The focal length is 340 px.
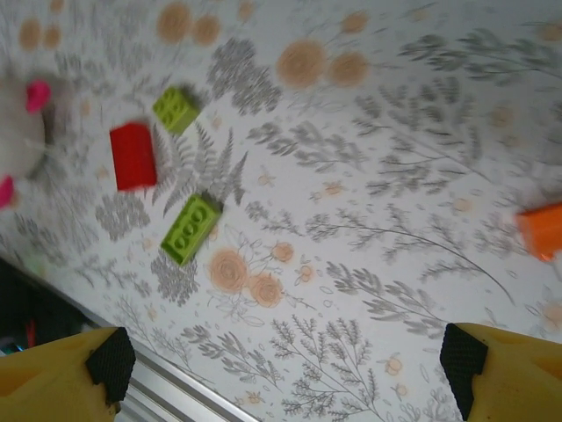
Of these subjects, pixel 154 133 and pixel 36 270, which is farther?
pixel 36 270

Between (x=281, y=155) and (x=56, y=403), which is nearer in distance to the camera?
(x=56, y=403)

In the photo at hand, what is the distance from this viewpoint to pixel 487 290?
24.4 centimetres

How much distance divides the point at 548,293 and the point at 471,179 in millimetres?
92

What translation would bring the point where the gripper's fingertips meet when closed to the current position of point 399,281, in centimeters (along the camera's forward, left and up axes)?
(17.2, -8.9, -2.0)

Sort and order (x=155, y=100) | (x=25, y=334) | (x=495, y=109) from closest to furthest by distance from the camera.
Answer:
(x=495, y=109)
(x=155, y=100)
(x=25, y=334)

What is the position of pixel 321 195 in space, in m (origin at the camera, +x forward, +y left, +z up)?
(0.287, -0.032, 0.013)

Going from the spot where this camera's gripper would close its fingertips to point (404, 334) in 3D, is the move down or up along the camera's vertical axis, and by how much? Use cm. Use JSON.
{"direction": "down", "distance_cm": 6.0}

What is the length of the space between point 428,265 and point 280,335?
0.138 meters

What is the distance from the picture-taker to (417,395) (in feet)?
0.856

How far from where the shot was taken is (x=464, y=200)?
0.249m

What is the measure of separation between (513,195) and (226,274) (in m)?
0.240

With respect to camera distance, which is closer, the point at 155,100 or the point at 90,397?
the point at 90,397

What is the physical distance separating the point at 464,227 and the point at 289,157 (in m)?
0.148

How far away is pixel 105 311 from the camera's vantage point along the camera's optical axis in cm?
37.3

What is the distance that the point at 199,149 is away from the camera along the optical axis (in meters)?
0.329

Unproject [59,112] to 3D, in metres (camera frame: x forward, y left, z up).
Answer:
(0.398, 0.263, 0.115)

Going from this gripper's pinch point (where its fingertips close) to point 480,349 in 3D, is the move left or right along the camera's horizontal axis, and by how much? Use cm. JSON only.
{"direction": "right", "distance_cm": 4.4}

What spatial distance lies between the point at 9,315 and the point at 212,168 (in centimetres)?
29.4

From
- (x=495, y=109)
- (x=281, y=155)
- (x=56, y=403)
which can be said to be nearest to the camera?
(x=56, y=403)

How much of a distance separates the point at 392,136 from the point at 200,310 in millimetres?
235

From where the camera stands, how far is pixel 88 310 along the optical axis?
382mm

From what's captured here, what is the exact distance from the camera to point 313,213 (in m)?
0.290

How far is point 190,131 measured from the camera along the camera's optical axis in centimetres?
33.3

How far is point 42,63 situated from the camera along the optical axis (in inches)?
16.07

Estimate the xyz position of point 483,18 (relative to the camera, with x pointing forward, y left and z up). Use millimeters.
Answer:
(245, -144, 138)

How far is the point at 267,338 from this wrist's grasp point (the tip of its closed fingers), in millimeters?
226
